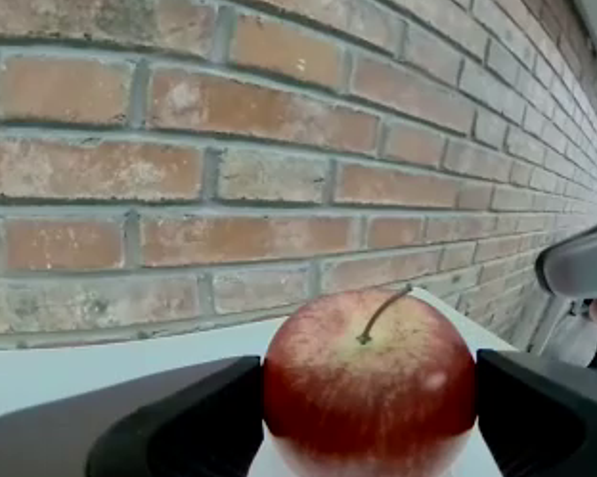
which one closer to camera, the spot at pixel (490, 265) or the spot at pixel (134, 184)? Reply in plain English. The spot at pixel (134, 184), I think.
Quick one: depth of the spot at pixel (167, 236)? Reply in plain English. It's 0.250m away.
Which sits further from the lens, the spot at pixel (435, 215) or the spot at pixel (389, 29)? Reply in plain English. The spot at pixel (435, 215) is deeper.
